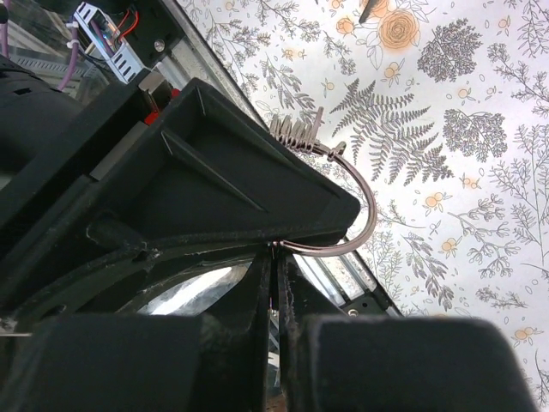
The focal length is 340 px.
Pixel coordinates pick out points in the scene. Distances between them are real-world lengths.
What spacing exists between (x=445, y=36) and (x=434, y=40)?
0.037ft

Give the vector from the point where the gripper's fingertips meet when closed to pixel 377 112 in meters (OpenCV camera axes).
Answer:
(0.116, -0.130, 0.236)

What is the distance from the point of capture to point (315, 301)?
0.08 meters

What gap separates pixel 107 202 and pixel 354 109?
0.34m

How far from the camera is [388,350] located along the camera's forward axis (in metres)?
0.03

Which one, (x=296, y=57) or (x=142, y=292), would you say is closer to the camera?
(x=142, y=292)

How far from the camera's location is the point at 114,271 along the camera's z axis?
10.8 cm

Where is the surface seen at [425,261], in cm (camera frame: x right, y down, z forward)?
(18.1, 6.3, 41.0)

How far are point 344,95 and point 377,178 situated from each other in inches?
4.15

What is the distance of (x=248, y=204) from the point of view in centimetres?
12.5

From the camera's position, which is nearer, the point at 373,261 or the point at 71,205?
the point at 71,205

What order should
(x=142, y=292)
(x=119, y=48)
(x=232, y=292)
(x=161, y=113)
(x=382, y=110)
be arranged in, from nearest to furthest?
(x=232, y=292)
(x=161, y=113)
(x=142, y=292)
(x=382, y=110)
(x=119, y=48)

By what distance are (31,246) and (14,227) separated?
0.034 feet

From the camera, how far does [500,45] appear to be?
0.34 m

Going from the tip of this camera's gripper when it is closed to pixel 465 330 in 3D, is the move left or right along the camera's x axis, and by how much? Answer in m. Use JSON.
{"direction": "right", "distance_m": 0.019}

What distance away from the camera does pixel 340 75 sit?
38.8 cm

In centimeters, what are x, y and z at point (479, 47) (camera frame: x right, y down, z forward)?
(20.9, -16.8, 34.4)

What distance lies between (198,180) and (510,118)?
0.36 m

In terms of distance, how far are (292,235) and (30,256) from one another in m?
0.08

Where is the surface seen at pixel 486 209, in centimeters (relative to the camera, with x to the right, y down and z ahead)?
(23.7, 0.0, 37.7)

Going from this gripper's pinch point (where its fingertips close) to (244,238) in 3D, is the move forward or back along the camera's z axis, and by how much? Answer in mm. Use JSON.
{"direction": "back", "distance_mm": 31}

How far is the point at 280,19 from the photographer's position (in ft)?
1.28

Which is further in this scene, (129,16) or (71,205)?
(129,16)

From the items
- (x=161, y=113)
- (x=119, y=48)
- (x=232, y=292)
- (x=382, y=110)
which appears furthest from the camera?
(x=119, y=48)

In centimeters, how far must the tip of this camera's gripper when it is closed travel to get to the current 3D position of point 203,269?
3.3

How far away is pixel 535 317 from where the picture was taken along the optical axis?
38.9cm

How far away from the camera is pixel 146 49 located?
0.44m
